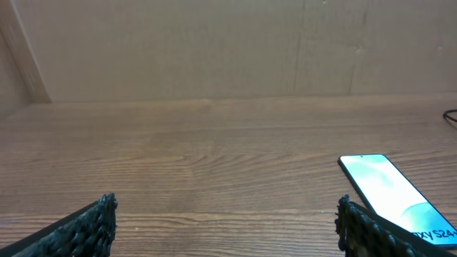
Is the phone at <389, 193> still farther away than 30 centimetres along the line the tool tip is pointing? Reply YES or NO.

NO

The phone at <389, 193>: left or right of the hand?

right

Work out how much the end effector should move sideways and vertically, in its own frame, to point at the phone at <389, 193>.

21.3 centimetres right, then 13.9 centimetres down

